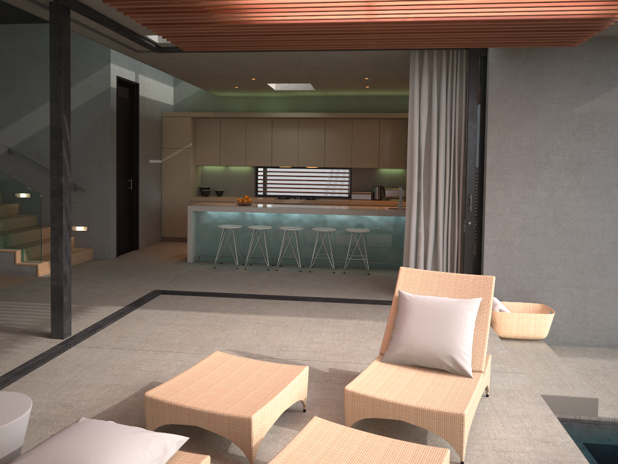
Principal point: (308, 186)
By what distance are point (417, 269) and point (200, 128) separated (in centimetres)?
751

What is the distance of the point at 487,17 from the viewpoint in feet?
14.0

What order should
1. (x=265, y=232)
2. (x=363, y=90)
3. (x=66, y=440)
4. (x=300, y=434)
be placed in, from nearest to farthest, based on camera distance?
(x=66, y=440) < (x=300, y=434) < (x=265, y=232) < (x=363, y=90)

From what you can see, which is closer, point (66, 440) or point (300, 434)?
point (66, 440)

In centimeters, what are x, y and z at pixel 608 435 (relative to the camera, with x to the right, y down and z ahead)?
(215, 178, 382)

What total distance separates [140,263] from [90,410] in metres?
5.09

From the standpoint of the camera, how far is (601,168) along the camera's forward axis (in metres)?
5.60

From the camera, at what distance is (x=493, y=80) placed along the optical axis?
570 centimetres

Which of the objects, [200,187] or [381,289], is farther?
[200,187]

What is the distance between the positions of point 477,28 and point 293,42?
1.73 meters

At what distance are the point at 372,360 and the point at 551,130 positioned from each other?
3.15 meters

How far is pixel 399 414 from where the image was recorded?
299 cm

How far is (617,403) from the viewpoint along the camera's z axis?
14.2ft

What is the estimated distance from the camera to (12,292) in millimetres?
6396

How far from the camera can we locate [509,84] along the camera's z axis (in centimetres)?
568

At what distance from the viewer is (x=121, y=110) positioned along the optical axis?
915 cm

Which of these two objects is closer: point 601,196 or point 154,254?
point 601,196

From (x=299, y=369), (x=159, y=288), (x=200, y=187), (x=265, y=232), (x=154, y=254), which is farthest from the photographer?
(x=200, y=187)

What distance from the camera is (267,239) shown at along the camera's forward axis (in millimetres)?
8456

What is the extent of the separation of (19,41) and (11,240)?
3409mm

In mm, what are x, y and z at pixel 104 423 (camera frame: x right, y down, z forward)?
(-901, 1043, 2353)

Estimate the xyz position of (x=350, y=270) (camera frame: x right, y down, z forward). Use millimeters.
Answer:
(628, 1253, 7987)

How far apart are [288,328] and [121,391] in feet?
6.04
